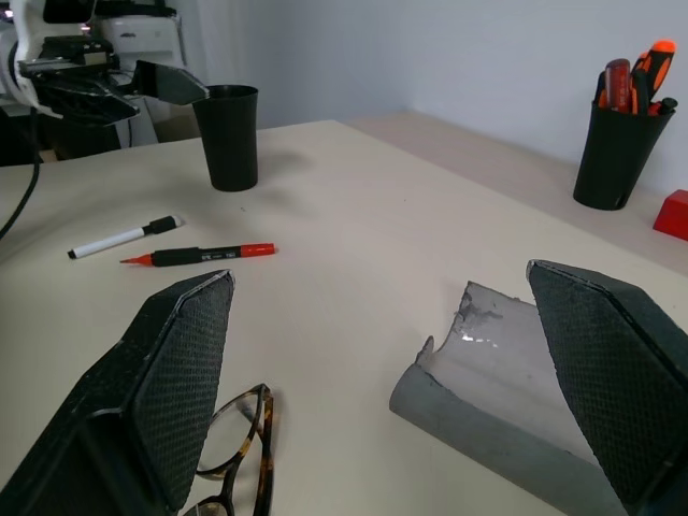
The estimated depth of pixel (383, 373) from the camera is 28.0 centimeters.
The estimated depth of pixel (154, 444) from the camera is 6.2 centimeters.
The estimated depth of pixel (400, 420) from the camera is 25.0 centimeters.
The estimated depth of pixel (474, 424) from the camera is 22.9 centimeters.
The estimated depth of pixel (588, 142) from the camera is 49.6 centimeters.
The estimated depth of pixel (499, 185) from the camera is 56.4 centimeters.
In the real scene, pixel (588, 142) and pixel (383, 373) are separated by 40.0 centimeters, point to point.
